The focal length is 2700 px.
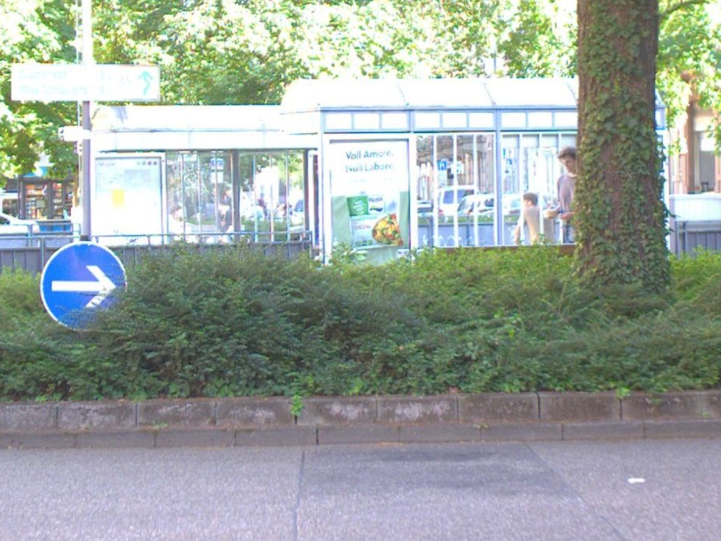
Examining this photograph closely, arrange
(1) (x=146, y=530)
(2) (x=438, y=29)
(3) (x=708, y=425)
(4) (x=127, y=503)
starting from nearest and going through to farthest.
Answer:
(1) (x=146, y=530) < (4) (x=127, y=503) < (3) (x=708, y=425) < (2) (x=438, y=29)

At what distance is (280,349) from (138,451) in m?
1.38

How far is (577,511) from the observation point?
12.5 meters

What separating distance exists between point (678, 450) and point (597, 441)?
109cm

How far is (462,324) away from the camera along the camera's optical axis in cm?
1843

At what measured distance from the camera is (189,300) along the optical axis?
1750cm

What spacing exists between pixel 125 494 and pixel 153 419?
363 centimetres

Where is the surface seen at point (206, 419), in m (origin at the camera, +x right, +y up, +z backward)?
(-0.98, -0.94, -17.12)

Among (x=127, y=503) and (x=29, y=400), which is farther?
(x=29, y=400)

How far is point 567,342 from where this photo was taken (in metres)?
17.8

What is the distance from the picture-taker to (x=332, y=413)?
17.0 metres

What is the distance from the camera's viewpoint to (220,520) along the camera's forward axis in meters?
12.4

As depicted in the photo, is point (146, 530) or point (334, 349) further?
point (334, 349)

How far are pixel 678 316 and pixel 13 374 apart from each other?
4.46 m

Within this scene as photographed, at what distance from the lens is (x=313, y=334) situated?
17.5 m

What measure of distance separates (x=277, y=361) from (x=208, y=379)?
18.8 inches

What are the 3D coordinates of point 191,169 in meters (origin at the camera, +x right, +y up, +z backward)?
(-2.82, 1.67, -44.92)

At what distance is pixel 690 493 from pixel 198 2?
45.0m

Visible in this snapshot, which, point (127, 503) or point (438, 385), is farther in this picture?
point (438, 385)

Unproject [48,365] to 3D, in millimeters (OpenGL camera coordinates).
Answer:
(-2038, -616, -17568)

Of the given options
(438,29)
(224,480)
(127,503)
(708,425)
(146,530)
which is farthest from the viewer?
(438,29)

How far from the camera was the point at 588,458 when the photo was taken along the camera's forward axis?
15.3 m

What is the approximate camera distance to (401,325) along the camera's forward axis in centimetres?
1757
